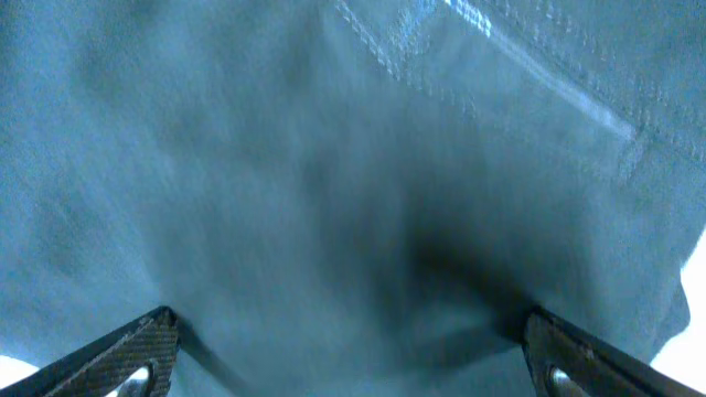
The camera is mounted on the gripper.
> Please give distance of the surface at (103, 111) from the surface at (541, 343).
approx. 12.4 cm
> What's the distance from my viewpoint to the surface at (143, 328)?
approx. 8.0 cm
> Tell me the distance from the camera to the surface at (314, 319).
approx. 9.7 cm
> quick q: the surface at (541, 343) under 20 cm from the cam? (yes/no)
yes
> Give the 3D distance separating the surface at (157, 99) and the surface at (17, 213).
approx. 4.7 cm
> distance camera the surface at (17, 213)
approx. 9.1 cm
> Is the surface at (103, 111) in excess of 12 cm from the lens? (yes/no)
no
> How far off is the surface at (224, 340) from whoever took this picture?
approx. 9.6 cm
